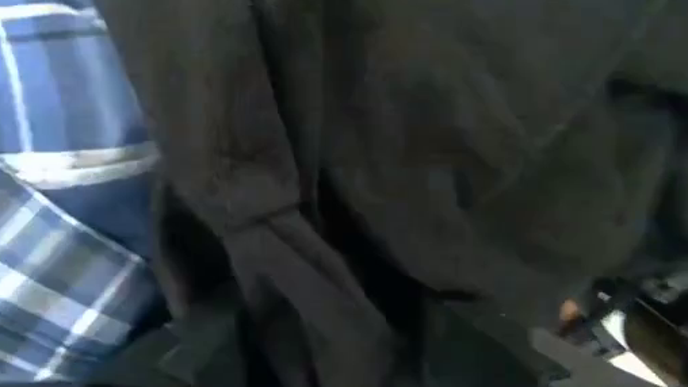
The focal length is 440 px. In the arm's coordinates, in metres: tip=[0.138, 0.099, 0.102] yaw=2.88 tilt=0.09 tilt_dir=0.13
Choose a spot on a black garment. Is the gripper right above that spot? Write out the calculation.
Black garment: at (409, 134)
Spot straight below the gripper: (340, 291)
Error right in the picture ≈ 0.013 m
Error up in the picture ≈ 0.039 m
Picture right, in the arm's axes = (cos(yaw), sin(yaw)) = (cos(2.88), sin(2.88)) = (-0.966, 0.259)
Picture up, in the arm's axes = (-sin(yaw), cos(yaw)) = (-0.259, -0.966)
Move = error right × picture right + error up × picture up = 0.013 × (-0.966, 0.259) + 0.039 × (-0.259, -0.966) = (-0.023, -0.034) m
Goal = tip + move = (0.138, 0.099) + (-0.023, -0.034) = (0.115, 0.065) m
Distance to move = √((-0.023)² + (-0.034)²) = 0.041 m
Lined up (within 0.02 m)? 0.041 ≥ 0.02, so no
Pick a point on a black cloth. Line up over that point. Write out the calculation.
Black cloth: at (313, 284)
Spot straight below the gripper: (340, 291)
Error right in the picture ≈ -0.006 m
Error up in the picture ≈ 0.012 m
Picture right, in the arm's axes = (cos(yaw), sin(yaw)) = (cos(2.88), sin(2.88)) = (-0.966, 0.259)
Picture up, in the arm's axes = (-sin(yaw), cos(yaw)) = (-0.259, -0.966)
Move = error right × picture right + error up × picture up = -0.006 × (-0.966, 0.259) + 0.012 × (-0.259, -0.966) = (0.003, -0.013) m
Goal = tip + move = (0.138, 0.099) + (0.003, -0.013) = (0.141, 0.086) m
Distance to move = √(0.003² + (-0.013)²) = 0.013 m
Lined up before moving (within 0.02 m)? 0.013 < 0.02, so yes
